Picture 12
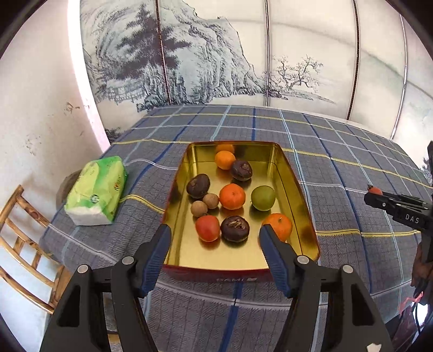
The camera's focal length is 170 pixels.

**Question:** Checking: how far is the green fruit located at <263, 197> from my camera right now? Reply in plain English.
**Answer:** I'd estimate 229 mm.

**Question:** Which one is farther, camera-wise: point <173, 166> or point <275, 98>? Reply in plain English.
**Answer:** point <275, 98>

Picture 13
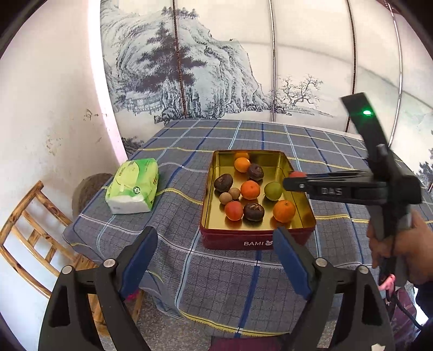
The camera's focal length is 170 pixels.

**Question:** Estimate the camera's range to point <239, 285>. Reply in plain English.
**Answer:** It's about 202 mm away.

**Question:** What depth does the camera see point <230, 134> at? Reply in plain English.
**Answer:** I'd say 611 mm.

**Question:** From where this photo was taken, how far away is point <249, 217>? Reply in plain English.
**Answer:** Somewhere near 280 mm.

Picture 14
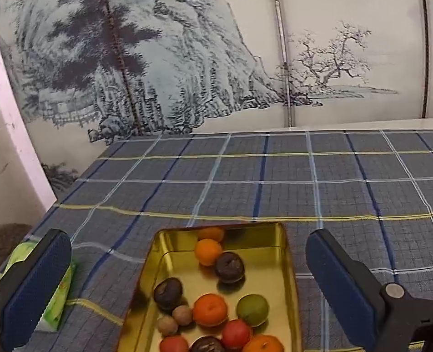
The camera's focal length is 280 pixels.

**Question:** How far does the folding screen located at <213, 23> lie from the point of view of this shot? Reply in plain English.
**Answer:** Close to 716 mm.

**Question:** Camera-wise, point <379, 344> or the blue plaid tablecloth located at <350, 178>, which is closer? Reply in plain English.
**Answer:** Point <379, 344> is closest.

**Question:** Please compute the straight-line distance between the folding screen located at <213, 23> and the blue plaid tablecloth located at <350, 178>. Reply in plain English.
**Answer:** I'd say 556 mm.

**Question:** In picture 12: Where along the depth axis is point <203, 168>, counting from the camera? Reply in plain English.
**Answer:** It's 329 mm away.

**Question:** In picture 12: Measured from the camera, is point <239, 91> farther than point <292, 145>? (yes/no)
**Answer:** yes

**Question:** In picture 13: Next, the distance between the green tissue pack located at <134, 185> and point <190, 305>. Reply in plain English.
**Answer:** Straight line: 242 mm.

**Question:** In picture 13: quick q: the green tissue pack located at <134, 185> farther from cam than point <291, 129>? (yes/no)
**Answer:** no

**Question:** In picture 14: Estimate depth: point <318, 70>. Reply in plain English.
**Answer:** The depth is 764 mm.

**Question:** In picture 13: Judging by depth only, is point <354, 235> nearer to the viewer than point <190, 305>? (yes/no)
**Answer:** no

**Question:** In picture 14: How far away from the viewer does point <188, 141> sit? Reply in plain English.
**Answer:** I'd estimate 750 mm.

